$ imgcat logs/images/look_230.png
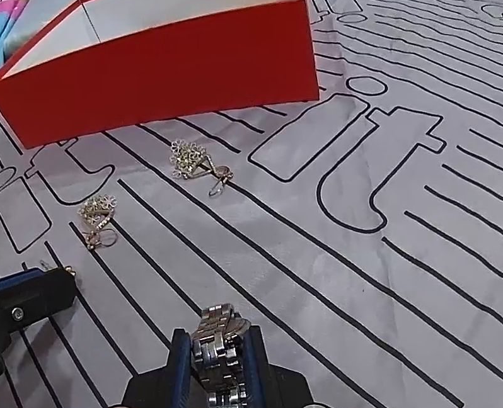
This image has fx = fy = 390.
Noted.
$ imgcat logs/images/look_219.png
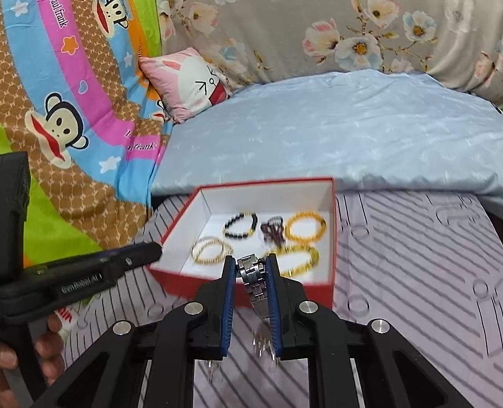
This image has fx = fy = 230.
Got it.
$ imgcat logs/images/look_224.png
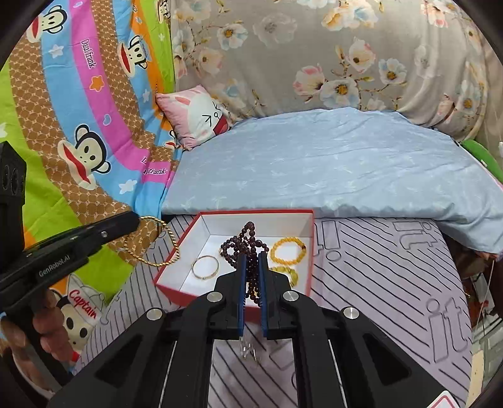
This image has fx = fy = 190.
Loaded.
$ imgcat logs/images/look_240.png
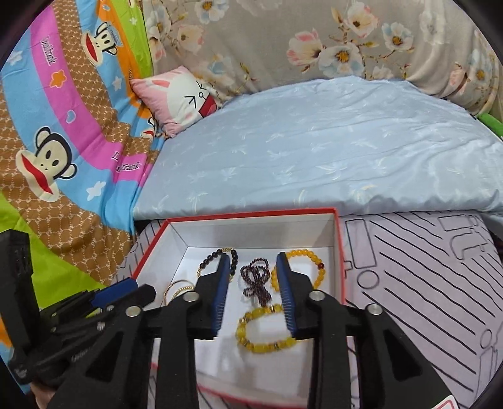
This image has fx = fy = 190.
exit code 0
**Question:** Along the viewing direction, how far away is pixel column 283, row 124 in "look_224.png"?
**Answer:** 920 millimeters.

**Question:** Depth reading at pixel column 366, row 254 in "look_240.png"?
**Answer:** 204 millimeters.

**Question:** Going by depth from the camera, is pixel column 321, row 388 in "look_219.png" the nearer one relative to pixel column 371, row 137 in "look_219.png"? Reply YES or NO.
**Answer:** YES.

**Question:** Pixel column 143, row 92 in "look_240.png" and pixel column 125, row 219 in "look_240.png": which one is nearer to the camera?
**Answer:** Pixel column 125, row 219 in "look_240.png".

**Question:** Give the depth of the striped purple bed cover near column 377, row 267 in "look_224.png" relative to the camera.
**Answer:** 264 millimeters.

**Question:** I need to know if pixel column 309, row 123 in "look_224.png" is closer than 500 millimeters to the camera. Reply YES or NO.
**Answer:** NO.

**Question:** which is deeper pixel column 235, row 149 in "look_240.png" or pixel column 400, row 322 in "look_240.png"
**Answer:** Pixel column 235, row 149 in "look_240.png".

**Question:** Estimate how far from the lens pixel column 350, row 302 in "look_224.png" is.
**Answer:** 235 millimeters.

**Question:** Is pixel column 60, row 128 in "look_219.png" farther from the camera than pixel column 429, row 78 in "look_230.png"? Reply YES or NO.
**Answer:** YES.

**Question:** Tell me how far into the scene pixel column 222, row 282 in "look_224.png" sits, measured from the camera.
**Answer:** 95 millimeters.

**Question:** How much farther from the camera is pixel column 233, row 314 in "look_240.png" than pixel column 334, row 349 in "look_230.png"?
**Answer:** 67 millimeters.

